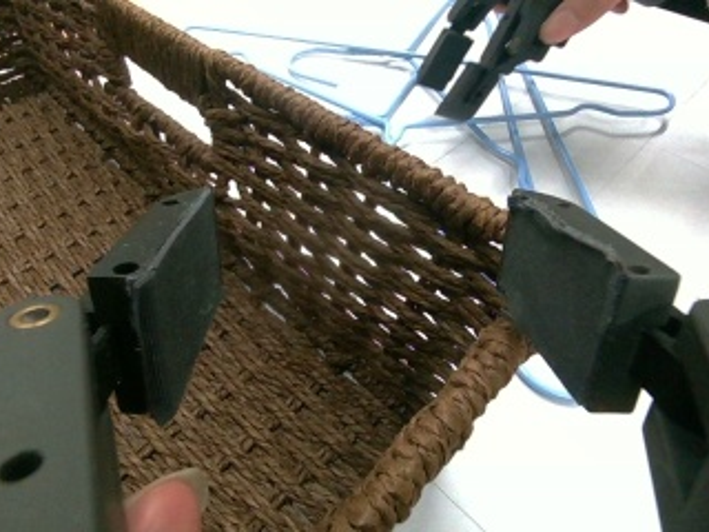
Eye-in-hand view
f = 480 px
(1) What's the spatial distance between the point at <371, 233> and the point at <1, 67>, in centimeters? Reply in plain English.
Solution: The 3D distance between the point at <371, 233> and the point at <1, 67> comes to 32.4 centimeters.
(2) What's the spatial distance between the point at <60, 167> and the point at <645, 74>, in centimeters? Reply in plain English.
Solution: The 3D distance between the point at <60, 167> and the point at <645, 74> comes to 47.1 centimeters.
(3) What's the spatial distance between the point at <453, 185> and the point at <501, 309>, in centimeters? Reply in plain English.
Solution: The 3D distance between the point at <453, 185> and the point at <501, 309> comes to 3.7 centimeters.
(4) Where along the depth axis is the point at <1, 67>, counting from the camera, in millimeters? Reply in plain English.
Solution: The distance from the camera to the point at <1, 67> is 319 millimeters.
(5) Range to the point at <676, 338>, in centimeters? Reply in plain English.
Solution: Measured from the camera, the point at <676, 338> is 7.5 centimeters away.
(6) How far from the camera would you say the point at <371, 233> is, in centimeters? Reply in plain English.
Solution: From the lens, the point at <371, 233> is about 16.1 centimeters away.
